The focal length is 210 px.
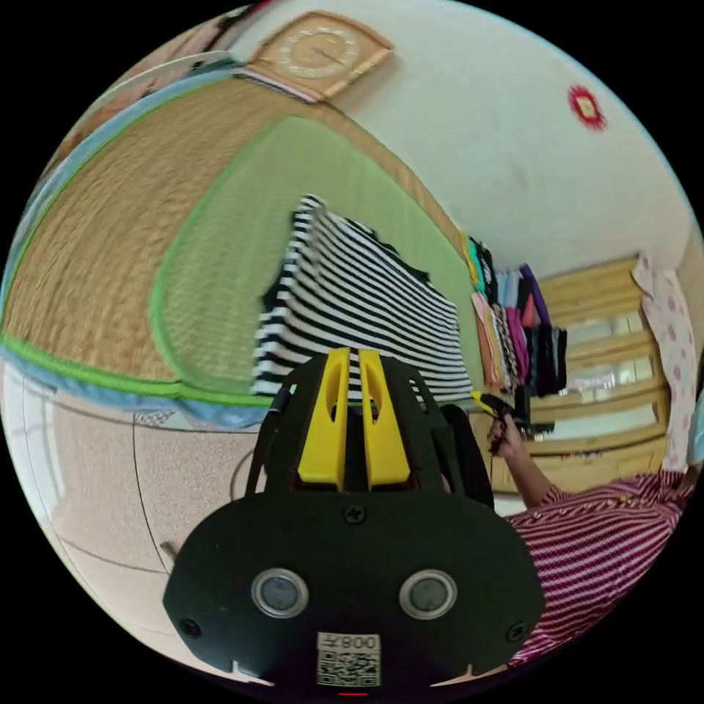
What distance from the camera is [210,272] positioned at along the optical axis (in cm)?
19.6

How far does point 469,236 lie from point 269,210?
1.403 m

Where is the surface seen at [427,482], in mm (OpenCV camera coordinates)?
(24, 41, 58)

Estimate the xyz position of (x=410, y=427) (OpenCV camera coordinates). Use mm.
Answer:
(22, 28, 77)

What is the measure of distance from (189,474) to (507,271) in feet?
7.344

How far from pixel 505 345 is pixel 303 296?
940mm

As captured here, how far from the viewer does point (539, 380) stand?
104.1 cm

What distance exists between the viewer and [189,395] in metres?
0.164

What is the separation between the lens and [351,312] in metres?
0.347

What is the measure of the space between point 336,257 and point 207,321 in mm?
244

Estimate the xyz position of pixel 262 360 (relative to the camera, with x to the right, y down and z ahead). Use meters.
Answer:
(-0.108, 0.003, 0.225)

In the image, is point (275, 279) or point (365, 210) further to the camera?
point (365, 210)

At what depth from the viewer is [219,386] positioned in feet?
0.616

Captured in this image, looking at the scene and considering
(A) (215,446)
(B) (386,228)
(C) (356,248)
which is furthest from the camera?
(A) (215,446)

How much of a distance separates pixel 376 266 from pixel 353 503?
44.3cm

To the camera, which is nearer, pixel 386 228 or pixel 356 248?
pixel 356 248

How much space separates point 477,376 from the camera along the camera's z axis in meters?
0.823

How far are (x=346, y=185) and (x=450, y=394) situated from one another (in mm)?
641

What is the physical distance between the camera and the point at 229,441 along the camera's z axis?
2.242 ft

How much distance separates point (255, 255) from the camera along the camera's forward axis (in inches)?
9.51

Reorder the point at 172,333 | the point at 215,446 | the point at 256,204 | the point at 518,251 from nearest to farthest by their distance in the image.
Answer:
the point at 172,333 → the point at 256,204 → the point at 215,446 → the point at 518,251

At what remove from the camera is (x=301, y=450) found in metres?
0.068
